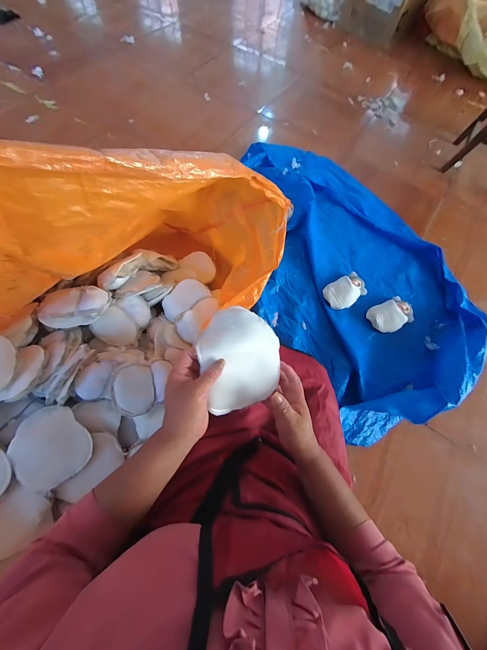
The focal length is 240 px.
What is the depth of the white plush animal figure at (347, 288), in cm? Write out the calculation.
Edges: (327, 302), (364, 282)
Actual size ≈ 18.1 cm
Apparent size = √((364 - 327)² + (302 - 282)²) = 42 px
Distance = focal length × actual size / apparent size = 240 × 18.1 / 42 = 103.4 cm
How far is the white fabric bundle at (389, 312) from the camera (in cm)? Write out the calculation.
Edges: (371, 325), (412, 307)
Actual size ≈ 18.3 cm
Apparent size = √((412 - 371)² + (325 - 307)²) = 45 px
Distance = focal length × actual size / apparent size = 240 × 18.3 / 45 = 97.6 cm
